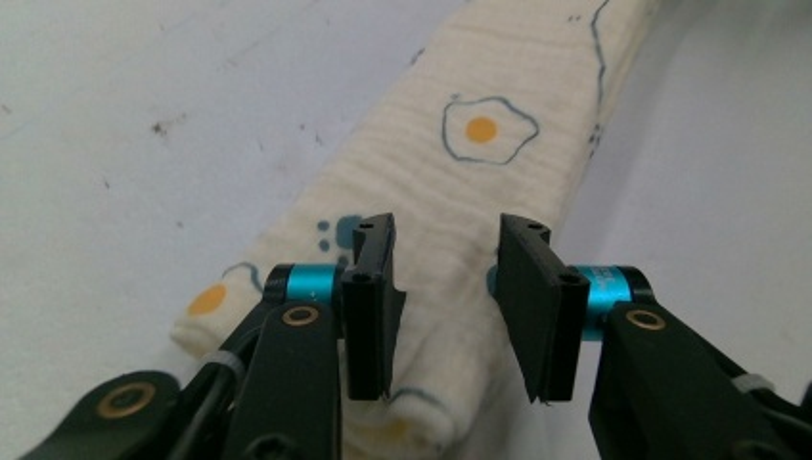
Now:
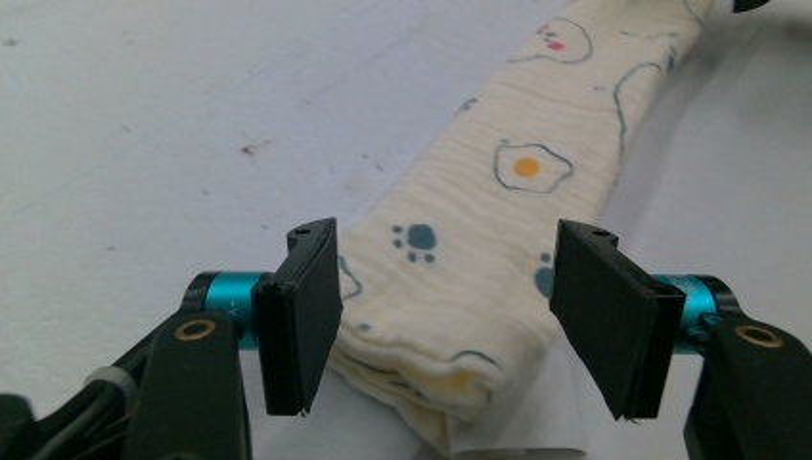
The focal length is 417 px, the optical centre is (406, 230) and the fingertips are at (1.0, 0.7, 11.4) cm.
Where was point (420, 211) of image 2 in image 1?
[351, 199]
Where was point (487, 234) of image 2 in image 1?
[432, 224]
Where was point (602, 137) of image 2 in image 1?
[576, 81]
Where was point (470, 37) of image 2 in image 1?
out of view
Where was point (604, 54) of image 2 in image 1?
out of view
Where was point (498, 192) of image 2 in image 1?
[447, 166]
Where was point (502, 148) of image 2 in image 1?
[452, 106]
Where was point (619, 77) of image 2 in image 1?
[598, 2]
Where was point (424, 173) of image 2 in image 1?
[356, 147]
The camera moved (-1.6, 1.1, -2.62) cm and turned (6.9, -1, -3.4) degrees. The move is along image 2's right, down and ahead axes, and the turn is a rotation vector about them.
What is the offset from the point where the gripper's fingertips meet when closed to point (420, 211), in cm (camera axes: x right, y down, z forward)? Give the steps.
Match in image 1: (351, 199)
Lens distortion: small
Without the rotation = (351, 199) rotated by (-6.9, 1, 3.4) degrees = (359, 246)
Shift in x = 359 − 420 = -61 px
Pixels from centre = 359 − 406 = -47 px
Depth = (focal length × move right − pixels from centre × move ahead) / shift = (417 × (-1.6) − (-47) × (-2.62)) / (-61) = (-667.2 − 123.14) / (-61) = -790.34 / (-61) = 13.0 cm
Right of the camera = (x − centre x) × depth / focal length = (420 − 406) × 13.0 / 417 = 0.4 cm
Down from the camera = (y − centre y) × depth / focal length = (211 − 230) × 13.0 / 417 = -0.6 cm
Offset = (right, down, depth) − fingertips = (0.4, -0.6, 13.0) − (1.0, 0.7, 11.4) = (-0.6, -1.3, 1.6) cm
Between the fingers? no
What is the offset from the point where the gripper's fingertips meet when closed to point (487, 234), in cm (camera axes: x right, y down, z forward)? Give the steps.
Match in image 1: (432, 224)
Lens distortion: small
Without the rotation = (432, 224) rotated by (-6.9, 1, 3.4) degrees = (438, 276)
Shift in x = 438 − 487 = -49 px
Pixels from centre = 438 − 406 = 32 px
Depth = (focal length × move right − pixels from centre × move ahead) / shift = (417 × (-1.6) − 32 × (-2.62)) / (-49) = (-667.2 − (-83.84)) / (-49) = -583.36 / (-49) = 11.9 cm
Right of the camera = (x − centre x) × depth / focal length = (487 − 406) × 11.9 / 417 = 2.3 cm
Down from the camera = (y − centre y) × depth / focal length = (234 − 230) × 11.9 / 417 = 0.1 cm
Offset = (right, down, depth) − fingertips = (2.3, 0.1, 11.9) − (1.0, 0.7, 11.4) = (1.3, -0.6, 0.5) cm
Between the fingers? maybe
